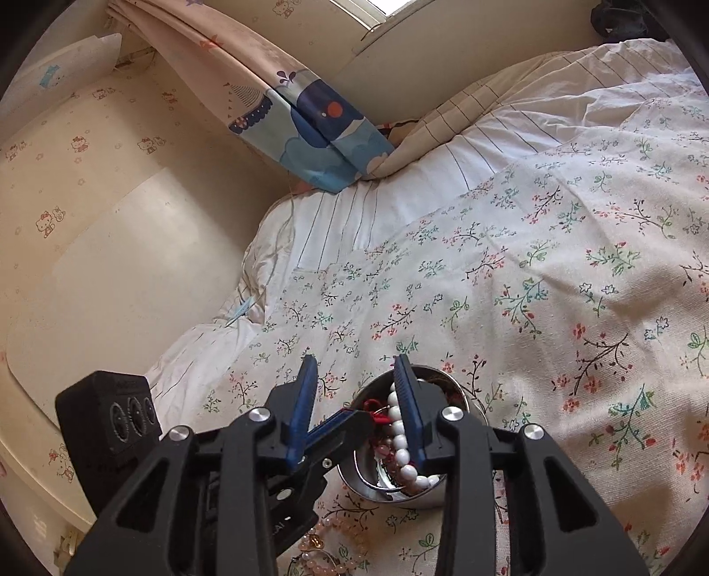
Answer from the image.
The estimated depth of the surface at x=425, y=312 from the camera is 0.27 metres.
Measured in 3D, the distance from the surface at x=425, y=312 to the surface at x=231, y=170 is 1.10 metres.
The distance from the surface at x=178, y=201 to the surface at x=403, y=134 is 0.83 metres.
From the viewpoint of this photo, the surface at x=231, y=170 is 1.00 metres away.
